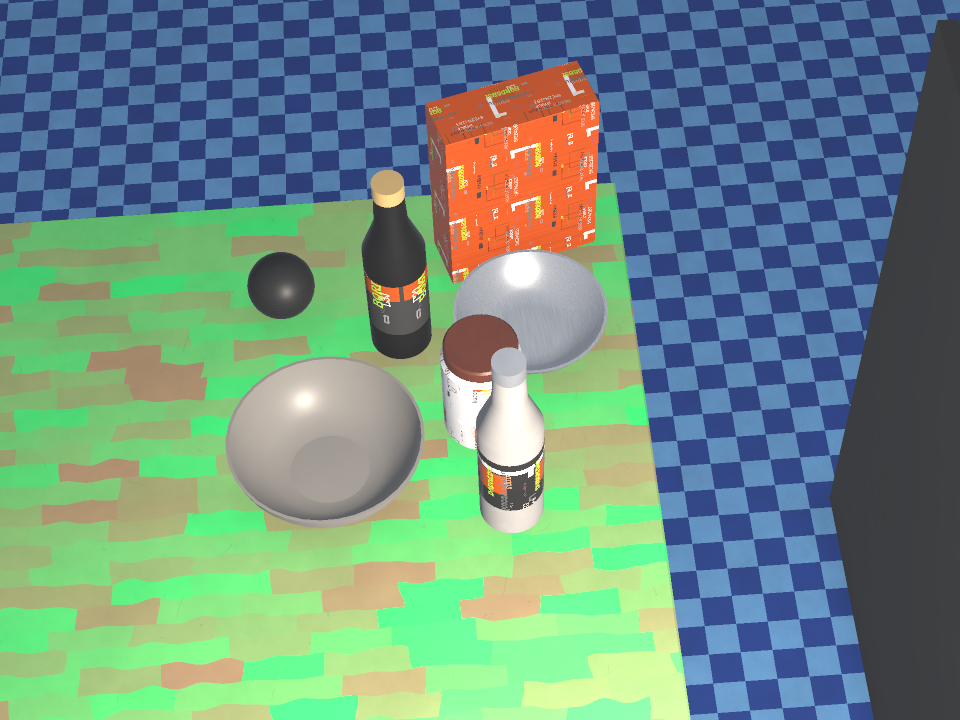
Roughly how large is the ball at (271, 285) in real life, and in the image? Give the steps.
Real span ≈ 6.5 cm
Opposite edges: (247, 285), (314, 285)
Span in the image = 314 − 247 = 67 px
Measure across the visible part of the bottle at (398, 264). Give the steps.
Real span ≈ 5.9 cm
Opposite edges: (363, 268), (426, 261)
Span in the image = √((426 − 363)² + (268 − 261)²) = 63 px
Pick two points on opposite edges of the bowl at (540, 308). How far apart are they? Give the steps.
Real span ≈ 14.4 cm
Opposite edges: (479, 265), (593, 346)
Span in the image = √((593 − 479)² + (346 − 265)²) = 140 px
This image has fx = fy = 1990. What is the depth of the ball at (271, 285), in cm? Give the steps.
Distance from the camera = focal length × real span ÷ span in the image = 1990 × 6.5 ÷ 67 = 193.1 cm
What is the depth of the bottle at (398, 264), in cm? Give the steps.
Distance from the camera = focal length × real span ÷ span in the image = 1990 × 5.9 ÷ 63 = 186.4 cm
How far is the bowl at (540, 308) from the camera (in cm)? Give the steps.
Distance from the camera = focal length × real span ÷ span in the image = 1990 × 14.4 ÷ 140 = 204.7 cm
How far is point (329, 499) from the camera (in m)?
1.864
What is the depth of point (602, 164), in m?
3.010
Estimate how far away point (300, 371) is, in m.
1.896
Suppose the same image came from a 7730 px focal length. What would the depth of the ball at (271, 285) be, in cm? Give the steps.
Distance from the camera = focal length × real span ÷ span in the image = 7730 × 6.5 ÷ 67 = 749.9 cm
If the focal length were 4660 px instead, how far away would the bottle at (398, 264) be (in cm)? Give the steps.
Distance from the camera = focal length × real span ÷ span in the image = 4660 × 5.9 ÷ 63 = 436.4 cm
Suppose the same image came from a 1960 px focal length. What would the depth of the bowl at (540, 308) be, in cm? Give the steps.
Distance from the camera = focal length × real span ÷ span in the image = 1960 × 14.4 ÷ 140 = 201.6 cm
